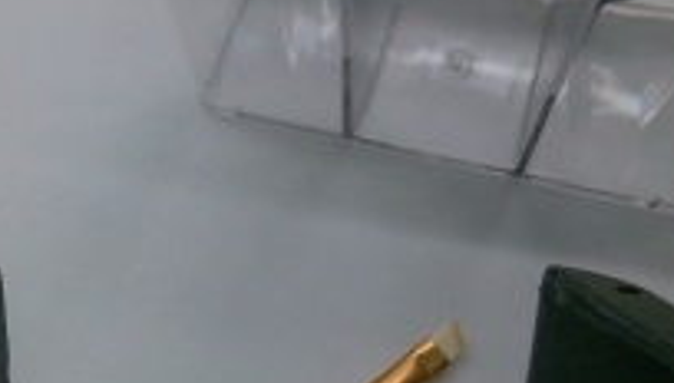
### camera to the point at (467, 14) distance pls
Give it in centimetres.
Along the camera's viewing axis, the point at (467, 14) is 13.7 cm out.

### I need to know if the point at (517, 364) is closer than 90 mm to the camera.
no

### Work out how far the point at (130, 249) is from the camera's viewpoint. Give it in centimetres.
Relative to the camera, the point at (130, 249) sits at a depth of 17.1 cm.

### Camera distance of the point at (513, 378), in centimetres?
In camera coordinates, the point at (513, 378) has a depth of 15.7 cm.

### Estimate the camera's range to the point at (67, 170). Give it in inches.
The point at (67, 170) sits 7.2 in from the camera.

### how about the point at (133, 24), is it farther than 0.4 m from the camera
no

